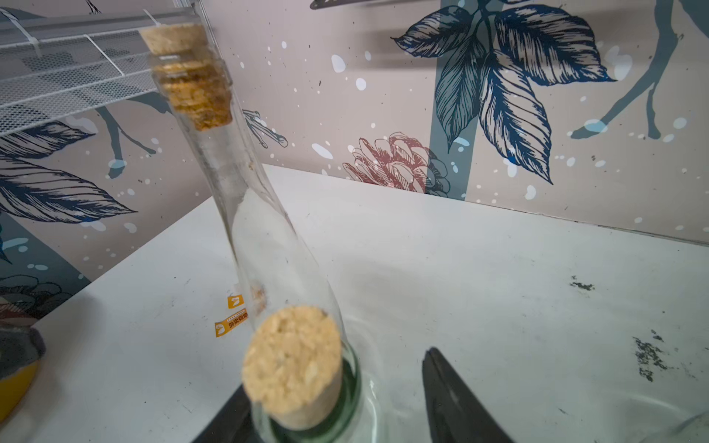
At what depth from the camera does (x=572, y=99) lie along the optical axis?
386 millimetres

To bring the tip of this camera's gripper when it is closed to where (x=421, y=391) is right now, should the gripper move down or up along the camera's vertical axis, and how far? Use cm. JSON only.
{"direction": "down", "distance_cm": 13.3}

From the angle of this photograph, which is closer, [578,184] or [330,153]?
[578,184]

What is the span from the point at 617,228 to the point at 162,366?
766 mm

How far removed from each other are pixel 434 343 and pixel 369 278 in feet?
0.42

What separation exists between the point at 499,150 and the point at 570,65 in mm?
145

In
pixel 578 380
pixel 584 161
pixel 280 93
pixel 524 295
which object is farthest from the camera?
pixel 280 93

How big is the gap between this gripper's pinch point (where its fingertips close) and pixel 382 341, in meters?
0.26

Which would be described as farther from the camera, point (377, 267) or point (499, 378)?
point (377, 267)

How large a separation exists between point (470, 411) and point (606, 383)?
1.122 feet

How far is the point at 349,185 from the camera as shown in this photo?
0.61 m

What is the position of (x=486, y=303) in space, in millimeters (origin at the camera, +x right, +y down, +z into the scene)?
(190, 112, 352)

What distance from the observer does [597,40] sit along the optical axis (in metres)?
0.34

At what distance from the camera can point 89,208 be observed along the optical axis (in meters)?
0.50

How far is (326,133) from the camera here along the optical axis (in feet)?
2.06

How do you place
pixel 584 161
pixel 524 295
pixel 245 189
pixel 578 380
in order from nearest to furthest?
pixel 245 189 < pixel 578 380 < pixel 524 295 < pixel 584 161

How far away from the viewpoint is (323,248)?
1.533 feet

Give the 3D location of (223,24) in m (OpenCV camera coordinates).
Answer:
(-0.301, -0.421, 0.577)

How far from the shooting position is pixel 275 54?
56.7 cm

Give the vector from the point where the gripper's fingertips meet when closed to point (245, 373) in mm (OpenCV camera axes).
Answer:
(-24, -20, -42)

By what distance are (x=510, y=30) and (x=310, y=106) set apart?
1.351 ft

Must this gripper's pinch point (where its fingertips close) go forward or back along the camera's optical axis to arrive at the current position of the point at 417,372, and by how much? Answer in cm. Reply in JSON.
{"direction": "forward", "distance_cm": 20.4}

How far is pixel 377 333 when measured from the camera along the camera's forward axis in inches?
13.30

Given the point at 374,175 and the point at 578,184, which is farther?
the point at 374,175

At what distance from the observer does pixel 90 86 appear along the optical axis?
42.4 centimetres

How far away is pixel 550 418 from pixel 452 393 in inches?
11.50

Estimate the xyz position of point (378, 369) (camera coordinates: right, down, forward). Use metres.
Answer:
(0.032, 0.173, 0.306)
